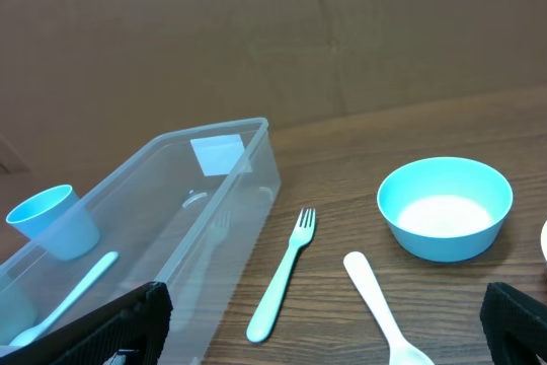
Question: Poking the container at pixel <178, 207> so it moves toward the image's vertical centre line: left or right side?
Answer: Left.

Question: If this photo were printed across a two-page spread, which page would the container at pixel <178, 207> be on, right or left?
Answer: Left.

